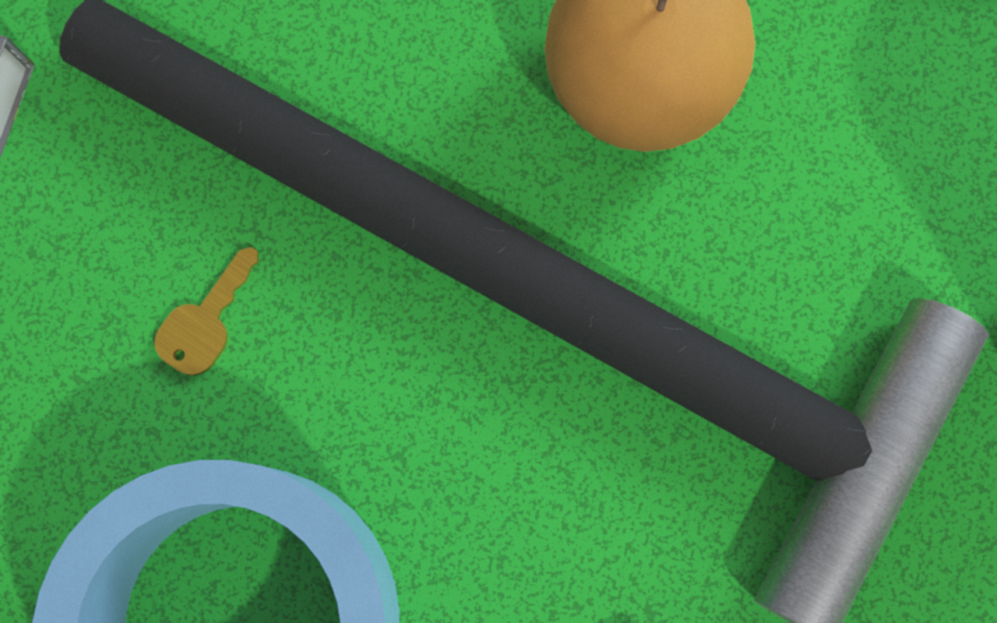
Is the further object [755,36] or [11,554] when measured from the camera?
[755,36]

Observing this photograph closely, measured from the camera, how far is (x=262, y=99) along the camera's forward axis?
0.411 meters

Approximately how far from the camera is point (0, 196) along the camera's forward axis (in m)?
0.430

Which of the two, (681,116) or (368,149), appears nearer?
(681,116)

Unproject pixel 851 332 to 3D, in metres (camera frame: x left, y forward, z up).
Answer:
(-0.118, 0.421, -0.007)

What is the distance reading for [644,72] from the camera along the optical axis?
1.234 ft

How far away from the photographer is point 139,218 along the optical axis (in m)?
0.428

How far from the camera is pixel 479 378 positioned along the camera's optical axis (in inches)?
16.48

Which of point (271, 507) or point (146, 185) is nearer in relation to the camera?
point (271, 507)

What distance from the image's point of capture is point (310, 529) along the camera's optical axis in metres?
0.363

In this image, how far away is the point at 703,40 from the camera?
376 mm

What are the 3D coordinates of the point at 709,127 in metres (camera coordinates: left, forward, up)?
(-0.067, 0.399, 0.058)

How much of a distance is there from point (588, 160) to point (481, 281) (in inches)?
2.45

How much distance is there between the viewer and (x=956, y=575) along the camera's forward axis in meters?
0.407

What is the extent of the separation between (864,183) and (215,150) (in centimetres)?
22.3

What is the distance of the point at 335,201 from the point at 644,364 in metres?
0.113

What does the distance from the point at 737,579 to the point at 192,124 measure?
232mm

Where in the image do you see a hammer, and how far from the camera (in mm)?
(587,309), 397 mm
